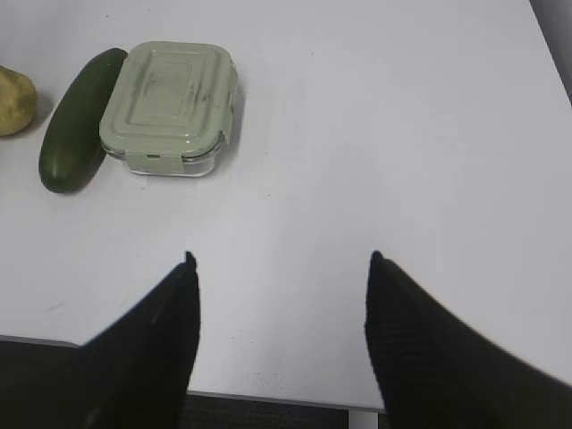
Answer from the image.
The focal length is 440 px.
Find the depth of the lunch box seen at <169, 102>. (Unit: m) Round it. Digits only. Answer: 0.38
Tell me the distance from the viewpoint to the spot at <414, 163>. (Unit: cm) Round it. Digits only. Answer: 43
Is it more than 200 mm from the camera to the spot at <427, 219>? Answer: Yes.
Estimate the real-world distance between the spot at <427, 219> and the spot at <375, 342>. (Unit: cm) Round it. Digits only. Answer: 30
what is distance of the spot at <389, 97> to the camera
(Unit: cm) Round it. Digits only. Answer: 49
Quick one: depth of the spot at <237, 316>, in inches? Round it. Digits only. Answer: 13
